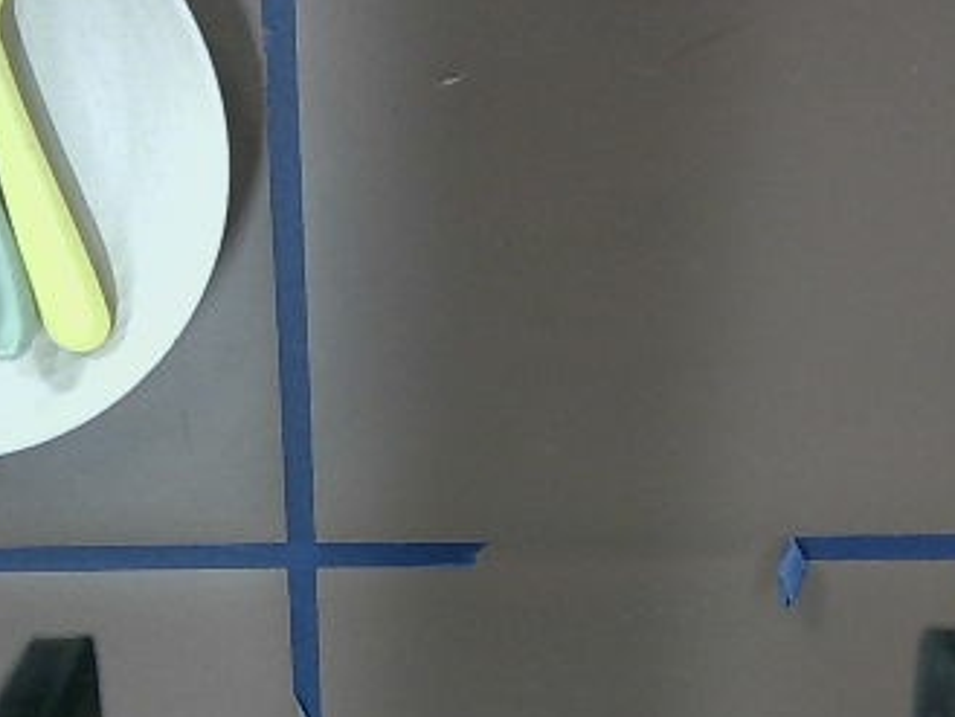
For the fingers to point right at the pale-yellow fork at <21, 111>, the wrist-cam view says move up.
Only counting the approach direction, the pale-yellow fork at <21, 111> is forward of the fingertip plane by 10.3 in.
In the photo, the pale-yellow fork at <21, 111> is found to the left of the gripper.
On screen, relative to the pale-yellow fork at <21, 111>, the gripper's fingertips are lower.
